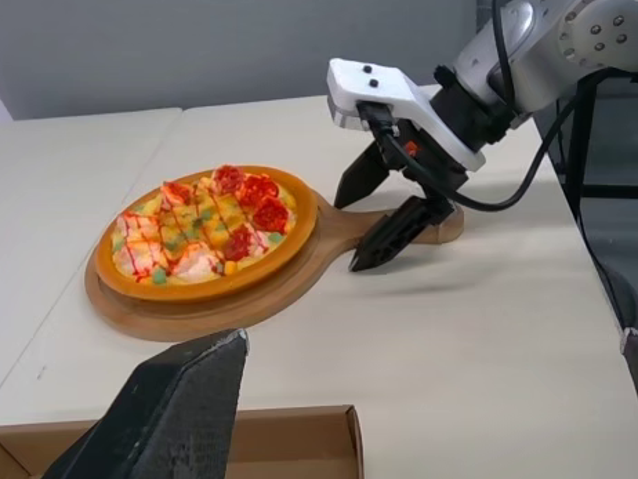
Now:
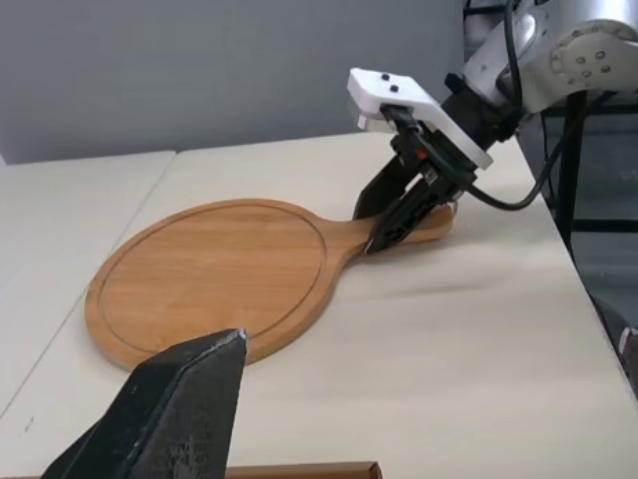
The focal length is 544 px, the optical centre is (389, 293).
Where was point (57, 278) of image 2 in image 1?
[62, 240]
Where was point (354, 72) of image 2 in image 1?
moved
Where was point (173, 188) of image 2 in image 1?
[177, 150]
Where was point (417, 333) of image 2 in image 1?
[419, 299]
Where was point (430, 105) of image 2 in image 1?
moved
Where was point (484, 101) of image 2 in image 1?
moved
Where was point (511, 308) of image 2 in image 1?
[514, 275]
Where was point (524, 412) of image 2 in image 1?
[523, 378]
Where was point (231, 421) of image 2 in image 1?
on the gripper
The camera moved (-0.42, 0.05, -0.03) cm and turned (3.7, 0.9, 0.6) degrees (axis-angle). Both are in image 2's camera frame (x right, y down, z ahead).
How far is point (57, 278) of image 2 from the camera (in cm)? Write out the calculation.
In image 1: (62, 240)
Lens distortion: small
Corrected for the turn = (62, 240) rotated by (-3.7, -0.9, -0.6) degrees = (51, 278)
Shift in x = 51 − 57 = -6 px, too small to triangulate
Depth ≈ 48.3 cm
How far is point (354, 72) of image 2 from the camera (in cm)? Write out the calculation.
In image 1: it moved, so can't triangulate
Depth ≈ 36.1 cm
